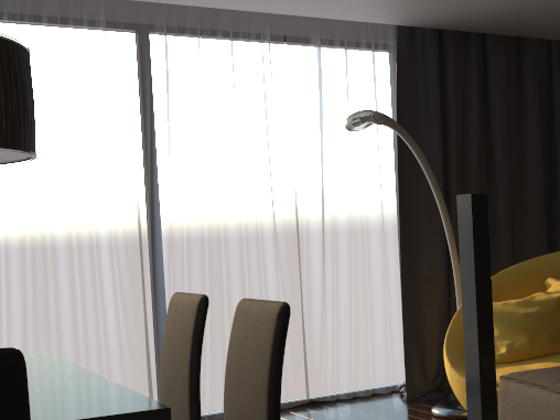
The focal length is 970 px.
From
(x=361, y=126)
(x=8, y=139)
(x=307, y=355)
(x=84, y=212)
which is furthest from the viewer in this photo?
(x=307, y=355)

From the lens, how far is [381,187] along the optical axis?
272 inches

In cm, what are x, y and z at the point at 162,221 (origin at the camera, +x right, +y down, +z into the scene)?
(-71, 7, 606)

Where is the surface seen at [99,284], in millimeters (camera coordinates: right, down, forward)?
(-1066, 451, 5900)

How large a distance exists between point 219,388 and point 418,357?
4.46ft

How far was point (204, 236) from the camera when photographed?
6168 millimetres

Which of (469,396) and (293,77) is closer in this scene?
(469,396)

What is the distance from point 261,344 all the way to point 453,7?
12.3 ft

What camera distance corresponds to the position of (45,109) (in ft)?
19.1

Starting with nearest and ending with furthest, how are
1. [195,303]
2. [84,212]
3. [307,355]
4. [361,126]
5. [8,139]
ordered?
[8,139] < [195,303] < [361,126] < [84,212] < [307,355]

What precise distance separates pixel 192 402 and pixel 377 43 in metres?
4.21

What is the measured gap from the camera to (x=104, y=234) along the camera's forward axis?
589cm

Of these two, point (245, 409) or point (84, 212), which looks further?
point (84, 212)

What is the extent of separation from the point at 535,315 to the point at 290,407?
203 cm

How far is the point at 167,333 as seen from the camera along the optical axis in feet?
11.8

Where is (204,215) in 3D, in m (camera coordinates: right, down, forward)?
(-0.47, 0.04, 6.18)

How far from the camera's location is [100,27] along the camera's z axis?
19.6 feet

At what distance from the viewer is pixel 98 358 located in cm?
583

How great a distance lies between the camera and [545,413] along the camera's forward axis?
9.14ft

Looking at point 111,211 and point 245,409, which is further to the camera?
point 111,211

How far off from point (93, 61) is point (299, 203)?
160 cm

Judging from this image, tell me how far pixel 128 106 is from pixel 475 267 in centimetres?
316

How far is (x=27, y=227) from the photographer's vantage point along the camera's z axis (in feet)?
18.6
